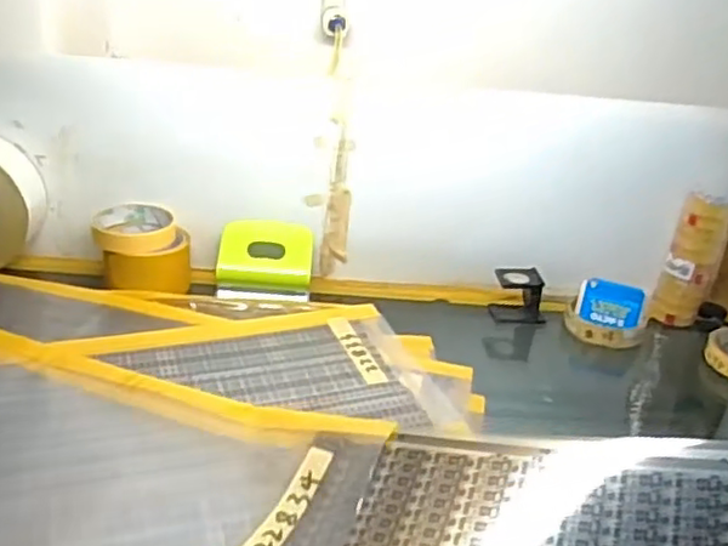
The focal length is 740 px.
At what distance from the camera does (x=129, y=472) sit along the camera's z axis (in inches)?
20.70

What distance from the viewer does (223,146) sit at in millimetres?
808

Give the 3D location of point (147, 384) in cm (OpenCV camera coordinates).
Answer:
(-18.0, 9.2, 61.8)

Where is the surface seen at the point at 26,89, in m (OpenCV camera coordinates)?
(-0.351, -0.191, 0.766)

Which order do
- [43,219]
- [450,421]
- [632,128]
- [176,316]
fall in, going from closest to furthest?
1. [450,421]
2. [176,316]
3. [43,219]
4. [632,128]

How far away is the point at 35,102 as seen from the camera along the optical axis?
2.535 feet

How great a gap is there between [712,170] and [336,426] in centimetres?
60.0

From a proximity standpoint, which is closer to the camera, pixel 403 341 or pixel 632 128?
pixel 403 341

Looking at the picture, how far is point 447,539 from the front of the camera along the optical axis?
438 mm

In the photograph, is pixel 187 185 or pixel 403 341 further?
pixel 187 185

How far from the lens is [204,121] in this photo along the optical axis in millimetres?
799

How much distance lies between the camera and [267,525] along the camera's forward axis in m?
0.47

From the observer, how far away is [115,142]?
798 millimetres

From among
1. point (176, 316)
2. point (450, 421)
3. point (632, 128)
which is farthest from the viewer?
point (632, 128)

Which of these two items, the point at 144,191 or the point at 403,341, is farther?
the point at 144,191

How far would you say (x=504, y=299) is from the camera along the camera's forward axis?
86.4cm

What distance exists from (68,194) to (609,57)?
0.74 m

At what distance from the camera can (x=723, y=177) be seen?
2.885ft

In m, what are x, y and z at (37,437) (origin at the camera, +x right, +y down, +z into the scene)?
(-0.244, 0.123, 0.552)

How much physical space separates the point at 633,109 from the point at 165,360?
65.5cm

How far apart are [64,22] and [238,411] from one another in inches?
23.40

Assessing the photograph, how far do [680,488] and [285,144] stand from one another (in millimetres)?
543

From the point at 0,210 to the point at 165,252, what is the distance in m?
0.17
